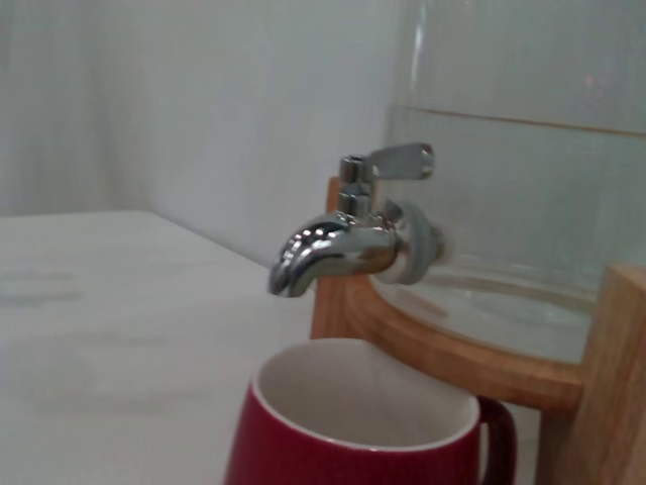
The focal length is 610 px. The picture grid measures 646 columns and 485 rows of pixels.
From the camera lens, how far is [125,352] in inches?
16.05

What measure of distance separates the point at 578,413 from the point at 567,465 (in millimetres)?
20

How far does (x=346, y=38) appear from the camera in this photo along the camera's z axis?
49.7 cm

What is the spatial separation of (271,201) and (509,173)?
1.294ft

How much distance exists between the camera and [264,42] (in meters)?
0.577

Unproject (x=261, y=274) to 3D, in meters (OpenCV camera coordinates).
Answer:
(-0.065, 0.028, 0.588)

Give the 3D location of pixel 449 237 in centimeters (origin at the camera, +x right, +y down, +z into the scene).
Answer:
(4.6, -0.3, 23.6)

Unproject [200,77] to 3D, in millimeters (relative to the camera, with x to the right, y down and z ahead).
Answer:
(-141, -183, 668)

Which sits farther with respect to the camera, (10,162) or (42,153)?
(10,162)

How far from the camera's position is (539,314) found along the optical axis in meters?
0.225

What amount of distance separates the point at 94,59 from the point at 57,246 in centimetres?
37.9

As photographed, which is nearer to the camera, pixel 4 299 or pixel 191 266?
pixel 4 299

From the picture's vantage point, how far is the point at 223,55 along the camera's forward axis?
63.0 centimetres

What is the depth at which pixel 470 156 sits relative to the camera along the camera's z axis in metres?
0.225

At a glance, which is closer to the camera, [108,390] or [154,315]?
[108,390]

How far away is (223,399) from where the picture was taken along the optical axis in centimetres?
36.4

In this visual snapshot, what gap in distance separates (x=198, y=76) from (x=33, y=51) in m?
0.547

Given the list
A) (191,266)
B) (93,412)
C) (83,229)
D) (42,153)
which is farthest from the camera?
(42,153)

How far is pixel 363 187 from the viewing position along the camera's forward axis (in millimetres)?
224

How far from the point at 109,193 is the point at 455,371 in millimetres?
769

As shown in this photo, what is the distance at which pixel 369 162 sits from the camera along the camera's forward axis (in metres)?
0.215

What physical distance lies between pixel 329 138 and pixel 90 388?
27.8 cm

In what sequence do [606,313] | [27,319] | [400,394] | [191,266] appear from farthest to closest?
[191,266] > [27,319] > [400,394] > [606,313]
